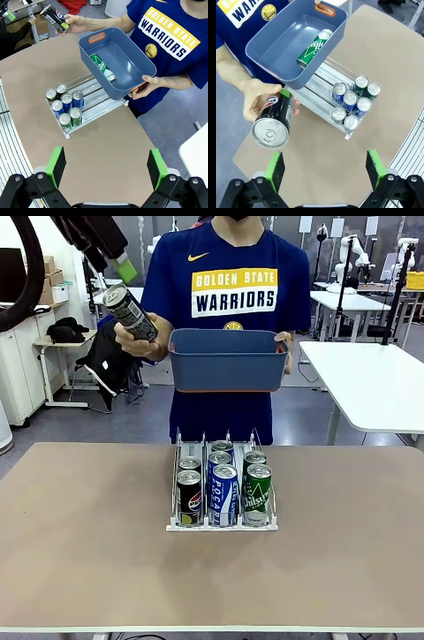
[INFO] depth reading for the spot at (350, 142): 25.2 in.
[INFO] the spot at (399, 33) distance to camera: 29.4 in.
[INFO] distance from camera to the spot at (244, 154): 26.5 in.
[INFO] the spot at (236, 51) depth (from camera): 20.1 in.
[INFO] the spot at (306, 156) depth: 25.4 in.
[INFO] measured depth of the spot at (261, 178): 3.7 in.
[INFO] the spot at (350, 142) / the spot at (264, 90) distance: 17.5 in.
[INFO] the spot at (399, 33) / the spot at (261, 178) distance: 36.8 in.
